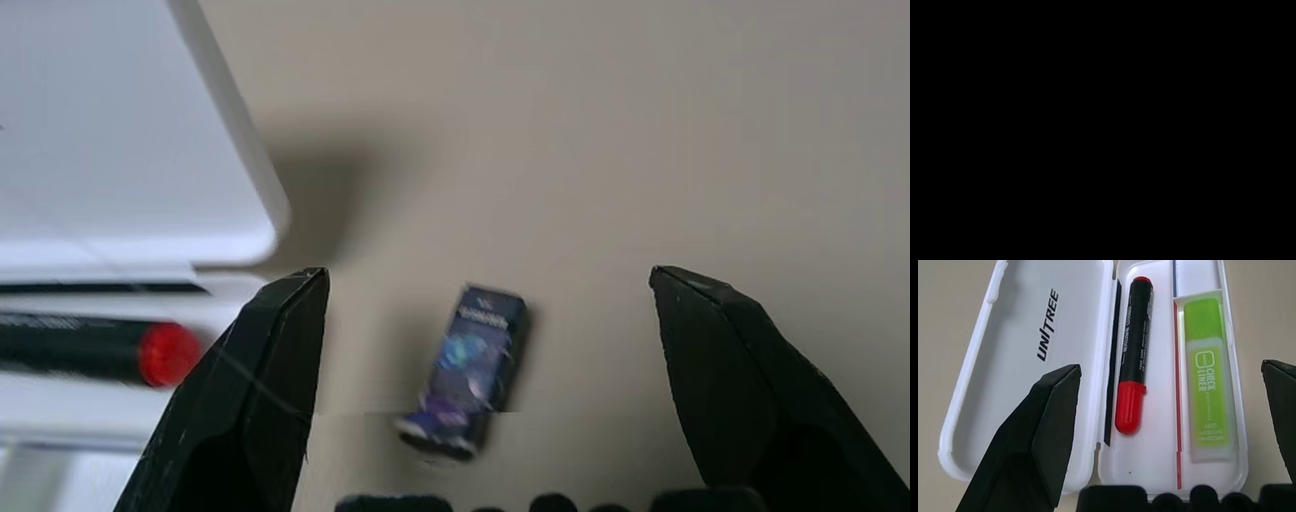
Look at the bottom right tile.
[request] Grasp planning: width of the red marker at pixel [1130, 354] (m)?
[reply] About 0.016 m across.
